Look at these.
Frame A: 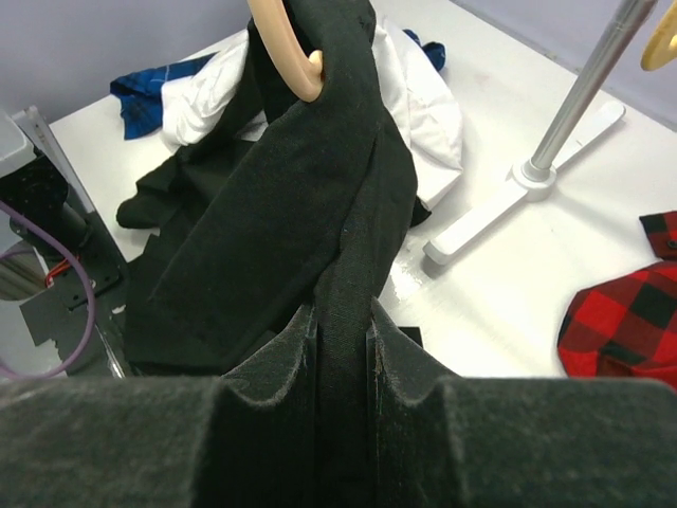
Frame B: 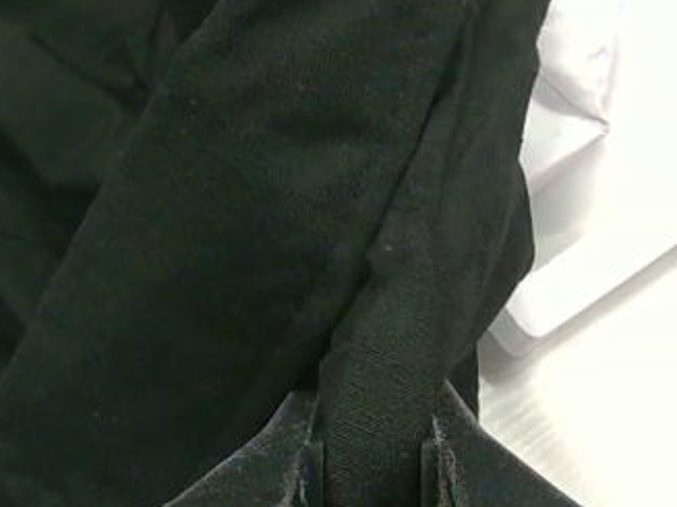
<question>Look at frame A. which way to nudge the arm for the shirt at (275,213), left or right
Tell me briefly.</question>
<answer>Left, that's it.</answer>
